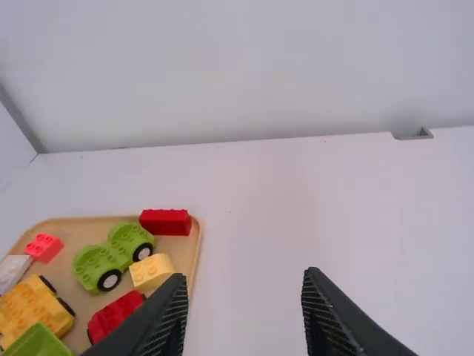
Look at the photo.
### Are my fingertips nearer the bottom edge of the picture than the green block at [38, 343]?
no

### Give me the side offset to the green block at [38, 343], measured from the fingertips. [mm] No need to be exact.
left 195 mm

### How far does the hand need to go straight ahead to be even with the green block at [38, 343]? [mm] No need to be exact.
107 mm

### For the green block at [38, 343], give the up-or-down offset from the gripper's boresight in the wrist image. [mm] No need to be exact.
down 185 mm

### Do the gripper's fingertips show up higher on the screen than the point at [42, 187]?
no

